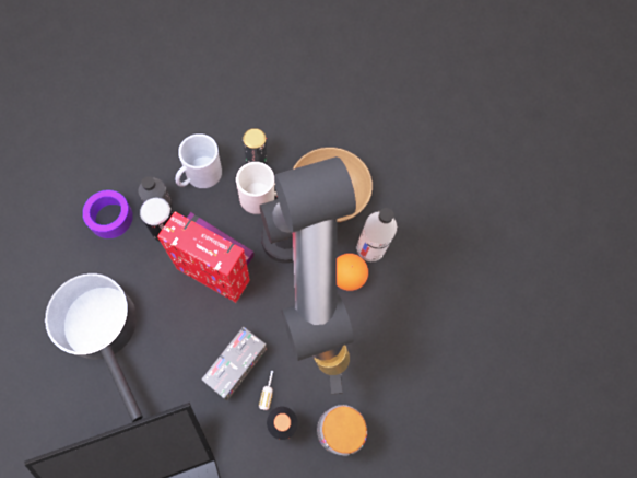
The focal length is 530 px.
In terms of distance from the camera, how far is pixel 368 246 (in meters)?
1.197

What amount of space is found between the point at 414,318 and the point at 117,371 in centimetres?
65.2

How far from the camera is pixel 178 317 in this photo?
120.0cm

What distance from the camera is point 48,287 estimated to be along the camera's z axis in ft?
3.944

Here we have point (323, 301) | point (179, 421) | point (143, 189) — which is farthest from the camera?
point (143, 189)

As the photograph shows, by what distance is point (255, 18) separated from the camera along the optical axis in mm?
1515

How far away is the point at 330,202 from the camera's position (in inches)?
29.17

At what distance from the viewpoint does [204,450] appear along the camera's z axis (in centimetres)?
106.4

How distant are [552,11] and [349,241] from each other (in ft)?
3.129

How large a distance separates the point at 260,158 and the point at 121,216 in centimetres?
35.7

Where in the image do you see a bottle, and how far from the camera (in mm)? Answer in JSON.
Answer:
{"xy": [282, 422], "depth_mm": 1013}

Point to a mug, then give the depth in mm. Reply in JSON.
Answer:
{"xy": [199, 155], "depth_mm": 1332}

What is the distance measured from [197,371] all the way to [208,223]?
33.6 centimetres

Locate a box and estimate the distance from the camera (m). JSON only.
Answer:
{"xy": [205, 256], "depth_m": 1.026}

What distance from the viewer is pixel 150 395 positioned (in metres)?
1.138

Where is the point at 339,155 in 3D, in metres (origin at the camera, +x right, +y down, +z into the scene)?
(0.050, -0.207, 1.320)

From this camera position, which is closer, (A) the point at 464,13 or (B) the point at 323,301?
(B) the point at 323,301

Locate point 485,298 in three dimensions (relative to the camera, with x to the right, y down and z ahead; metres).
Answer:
(0.382, 0.134, 1.267)

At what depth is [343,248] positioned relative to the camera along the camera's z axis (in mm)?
1285
